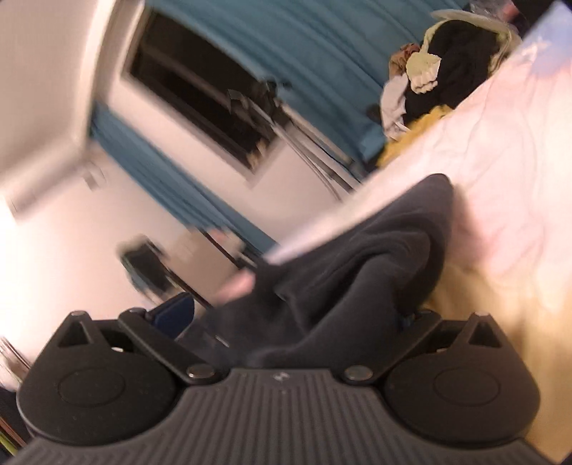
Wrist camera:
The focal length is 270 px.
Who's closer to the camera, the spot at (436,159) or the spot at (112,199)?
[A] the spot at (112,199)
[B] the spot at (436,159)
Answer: B
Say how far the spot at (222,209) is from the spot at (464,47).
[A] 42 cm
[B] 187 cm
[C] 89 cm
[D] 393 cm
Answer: B
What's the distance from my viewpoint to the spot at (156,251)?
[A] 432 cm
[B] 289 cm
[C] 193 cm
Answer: C
